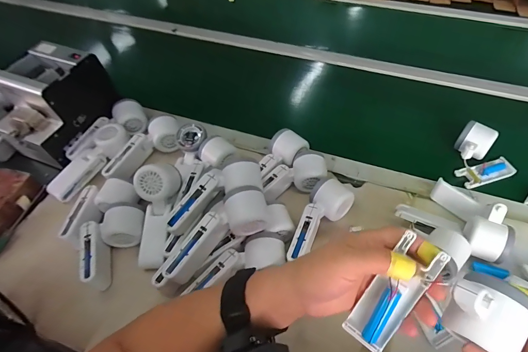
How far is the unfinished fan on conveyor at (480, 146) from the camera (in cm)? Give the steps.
Opposite edges: (474, 120), (474, 189)
True size ≈ 12.5 cm
Size in pixels = 189 - 120 = 69 px
Focal length ≈ 320 px
Depth = focal length × true size / size in pixels = 320 × 12.5 / 69 = 58.0 cm
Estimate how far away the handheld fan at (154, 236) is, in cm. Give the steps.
Opposite edges: (152, 163), (157, 269)
True size ≈ 16.6 cm
Size in pixels = √((157 - 152)² + (269 - 163)²) = 106 px
Depth = focal length × true size / size in pixels = 320 × 16.6 / 106 = 50.1 cm
